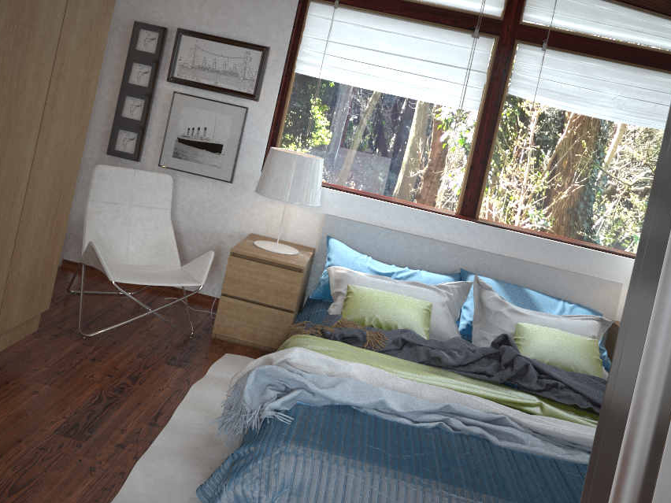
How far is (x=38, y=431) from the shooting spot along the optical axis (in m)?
2.63

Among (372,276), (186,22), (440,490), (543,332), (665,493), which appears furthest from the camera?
(186,22)

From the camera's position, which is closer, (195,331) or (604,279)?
(195,331)

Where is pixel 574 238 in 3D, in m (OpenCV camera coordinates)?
(1.53, -0.09, 4.51)

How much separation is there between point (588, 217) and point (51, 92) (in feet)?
11.0

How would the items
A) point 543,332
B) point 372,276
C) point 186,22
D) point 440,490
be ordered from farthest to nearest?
point 186,22 → point 372,276 → point 543,332 → point 440,490

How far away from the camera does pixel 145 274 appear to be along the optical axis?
12.8 ft

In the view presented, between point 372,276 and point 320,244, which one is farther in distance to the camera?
point 320,244

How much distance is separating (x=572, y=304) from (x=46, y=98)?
10.5 ft

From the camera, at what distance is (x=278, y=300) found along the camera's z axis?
3.91 m

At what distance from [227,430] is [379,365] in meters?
0.68

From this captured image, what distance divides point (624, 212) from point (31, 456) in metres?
3.62

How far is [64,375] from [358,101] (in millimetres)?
2427

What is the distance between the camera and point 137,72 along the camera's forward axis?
4.34 m

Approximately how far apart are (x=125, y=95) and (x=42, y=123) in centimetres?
186

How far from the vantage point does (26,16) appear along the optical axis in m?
2.26

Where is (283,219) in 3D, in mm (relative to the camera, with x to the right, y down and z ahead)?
(-315, -195, 4156)

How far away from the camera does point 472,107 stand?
4.37 m

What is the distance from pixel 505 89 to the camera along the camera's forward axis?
435 centimetres

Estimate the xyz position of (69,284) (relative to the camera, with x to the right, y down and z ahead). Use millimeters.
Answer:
(-1530, 186, 4011)

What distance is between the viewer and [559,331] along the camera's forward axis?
3.78 metres

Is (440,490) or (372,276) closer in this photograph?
(440,490)

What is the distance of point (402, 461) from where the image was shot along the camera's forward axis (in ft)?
7.87
